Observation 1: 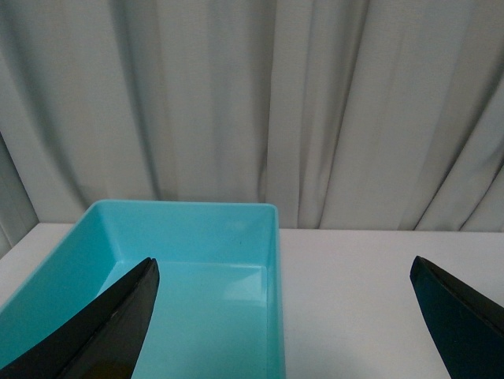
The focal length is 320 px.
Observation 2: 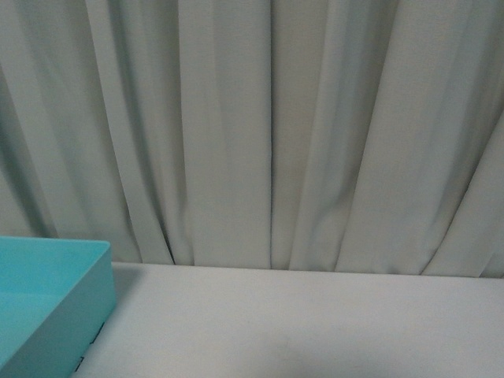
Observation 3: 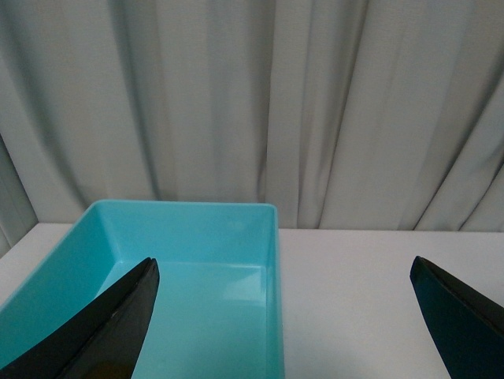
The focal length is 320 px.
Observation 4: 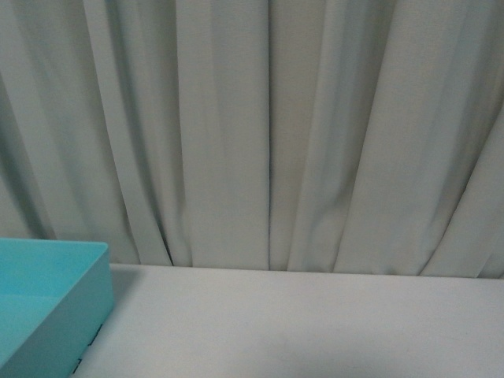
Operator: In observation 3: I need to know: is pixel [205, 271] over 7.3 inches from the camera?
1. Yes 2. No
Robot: 1.
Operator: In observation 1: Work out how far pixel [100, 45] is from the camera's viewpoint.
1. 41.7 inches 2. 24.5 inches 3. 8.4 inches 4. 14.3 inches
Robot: 4.
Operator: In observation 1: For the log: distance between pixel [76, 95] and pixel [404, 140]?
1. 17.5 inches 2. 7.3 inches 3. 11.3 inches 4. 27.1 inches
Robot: 1.
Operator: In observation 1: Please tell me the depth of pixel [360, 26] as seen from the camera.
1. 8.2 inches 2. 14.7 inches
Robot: 2.
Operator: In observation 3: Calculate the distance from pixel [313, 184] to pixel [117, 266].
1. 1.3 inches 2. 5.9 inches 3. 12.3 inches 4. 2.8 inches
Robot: 3.
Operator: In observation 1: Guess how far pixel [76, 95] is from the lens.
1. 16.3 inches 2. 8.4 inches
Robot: 1.
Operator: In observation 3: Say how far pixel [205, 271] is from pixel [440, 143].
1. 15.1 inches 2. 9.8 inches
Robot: 1.
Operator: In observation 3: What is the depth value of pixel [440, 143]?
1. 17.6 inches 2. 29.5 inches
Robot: 1.
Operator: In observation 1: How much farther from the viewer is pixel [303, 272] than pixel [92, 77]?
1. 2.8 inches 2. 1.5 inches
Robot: 1.
